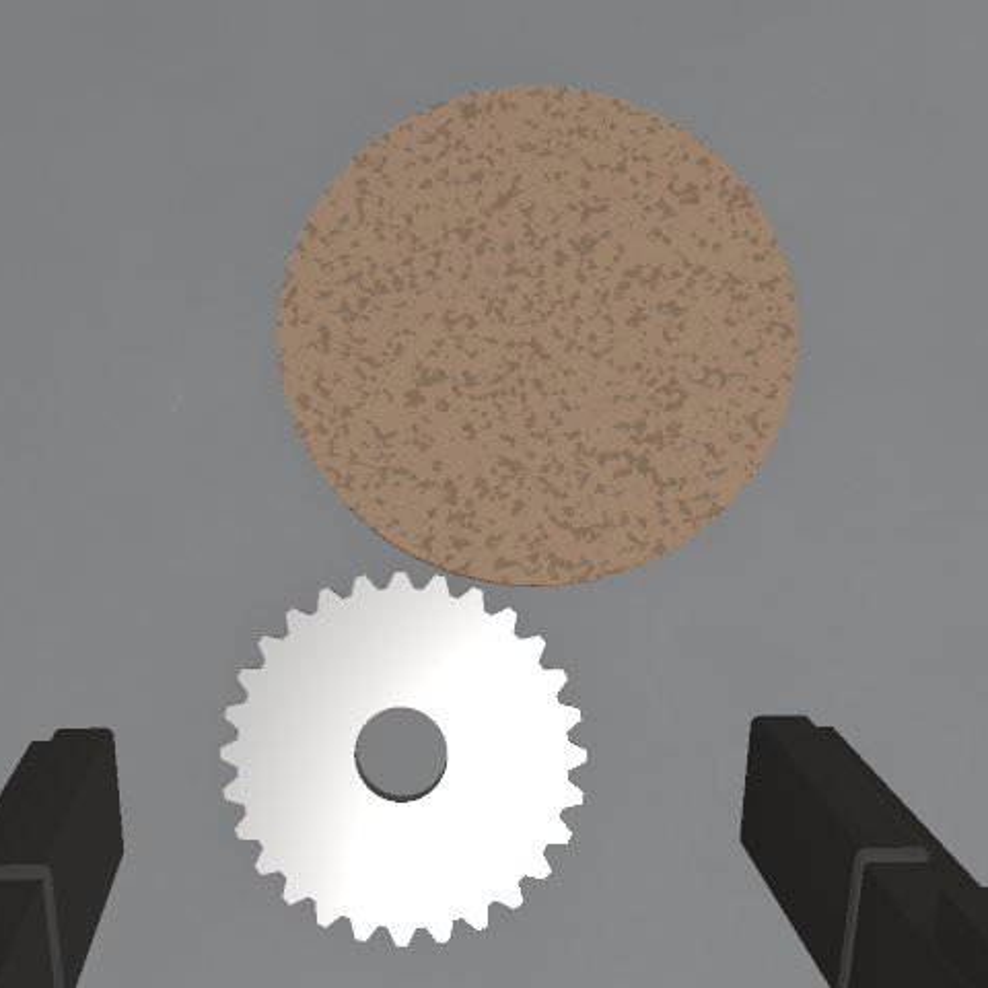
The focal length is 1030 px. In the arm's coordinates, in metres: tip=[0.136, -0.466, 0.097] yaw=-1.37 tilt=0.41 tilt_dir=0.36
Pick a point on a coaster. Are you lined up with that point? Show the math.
Coaster: pixel (536, 336)
Spot straight below the gripper: (432, 761)
Error right in the image ≈ 0.019 m
Error up in the image ≈ 0.071 m
Image right, in the arm's axes = (cos(yaw), sin(yaw)) = (cos(-1.37), sin(-1.37)) = (0.199, -0.980)
Image up, in the arm's axes = (-sin(yaw), cos(yaw)) = (0.980, 0.199)
Move = error right × image right + error up × image up = 0.019 × (0.199, -0.980) + 0.071 × (0.980, 0.199) = (0.073, -0.004) m
Target = tip + move = (0.136, -0.466) + (0.073, -0.004) = (0.209, -0.470) m
Length of the move = √(0.073² + (-0.004)²) = 0.073 m
Lined up (within 0.02 m)? 0.073 ≥ 0.02, so no
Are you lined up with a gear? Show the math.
Gear: pixel (371, 828)
Spot straight below the gripper: (432, 761)
Error right in the image ≈ -0.010 m
Error up in the image ≈ -0.009 m
Image right, in the arm's axes = (cos(yaw), sin(yaw)) = (cos(-1.37), sin(-1.37)) = (0.199, -0.980)
Image up, in the arm's axes = (-sin(yaw), cos(yaw)) = (0.980, 0.199)
Move = error right × image right + error up × image up = -0.010 × (0.199, -0.980) + (-0.009) × (0.980, 0.199) = (-0.011, 0.008) m
Target = tip + move = (0.136, -0.466) + (-0.011, 0.008) = (0.125, -0.458) m
Length of the move = √((-0.011)² + 0.008²) = 0.014 m
Lined up (within 0.02 m)? 0.014 < 0.02, so yes
